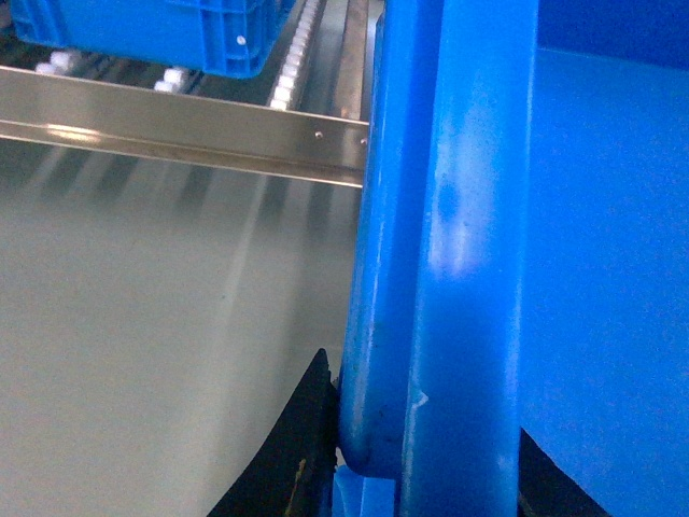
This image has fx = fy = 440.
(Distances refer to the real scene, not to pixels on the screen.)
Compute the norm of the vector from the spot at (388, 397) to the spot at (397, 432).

0.006 meters.

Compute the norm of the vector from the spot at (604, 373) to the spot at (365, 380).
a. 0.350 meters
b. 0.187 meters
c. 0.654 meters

b

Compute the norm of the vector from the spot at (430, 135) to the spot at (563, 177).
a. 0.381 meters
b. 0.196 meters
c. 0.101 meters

b

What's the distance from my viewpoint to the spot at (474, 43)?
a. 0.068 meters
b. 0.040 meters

a

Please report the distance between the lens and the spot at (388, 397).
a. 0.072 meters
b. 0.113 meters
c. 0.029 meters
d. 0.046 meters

a

